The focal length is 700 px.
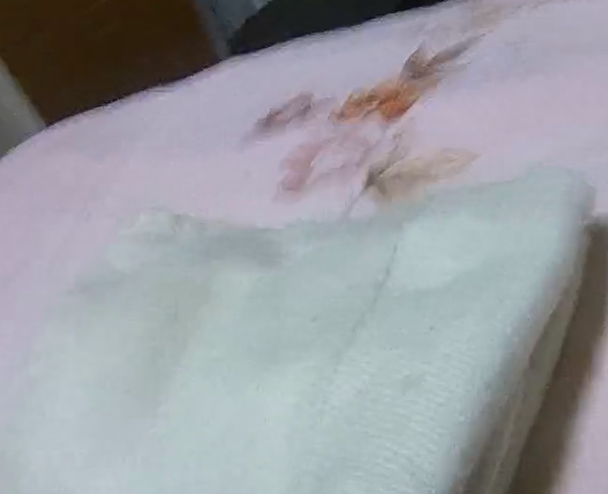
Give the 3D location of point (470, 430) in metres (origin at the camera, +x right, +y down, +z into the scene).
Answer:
(0.032, 0.036, 0.132)

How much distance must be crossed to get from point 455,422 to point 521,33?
0.296 m

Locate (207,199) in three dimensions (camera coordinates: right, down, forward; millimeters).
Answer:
(-52, -26, 375)

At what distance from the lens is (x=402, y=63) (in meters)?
0.399

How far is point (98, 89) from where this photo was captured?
7.711ft

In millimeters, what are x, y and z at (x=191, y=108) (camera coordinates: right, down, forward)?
(-85, -104, 514)

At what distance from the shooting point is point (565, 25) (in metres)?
0.357

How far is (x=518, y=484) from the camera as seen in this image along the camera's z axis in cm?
16.8

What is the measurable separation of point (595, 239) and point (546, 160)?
5.5 centimetres

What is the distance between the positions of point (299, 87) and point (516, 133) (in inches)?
7.15

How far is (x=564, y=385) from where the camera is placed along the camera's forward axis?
18.5cm

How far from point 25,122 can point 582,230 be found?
2673mm

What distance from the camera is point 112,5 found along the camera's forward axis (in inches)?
83.41

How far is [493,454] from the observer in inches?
5.32

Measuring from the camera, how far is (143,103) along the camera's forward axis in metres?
0.595

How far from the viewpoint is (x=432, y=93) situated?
0.351 metres
